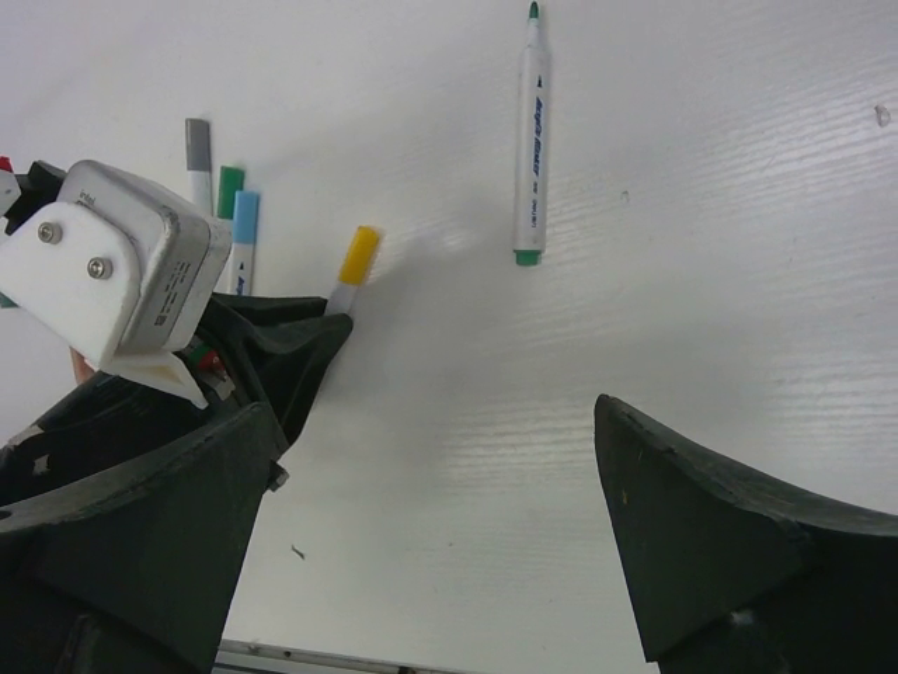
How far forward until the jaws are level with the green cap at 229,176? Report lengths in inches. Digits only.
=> 7.9
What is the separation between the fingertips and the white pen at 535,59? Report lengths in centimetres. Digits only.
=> 17.4
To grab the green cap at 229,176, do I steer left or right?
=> left
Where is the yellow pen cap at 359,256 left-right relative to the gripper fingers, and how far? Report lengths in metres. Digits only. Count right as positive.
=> -0.043
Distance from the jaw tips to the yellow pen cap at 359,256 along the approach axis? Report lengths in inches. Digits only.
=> 5.7
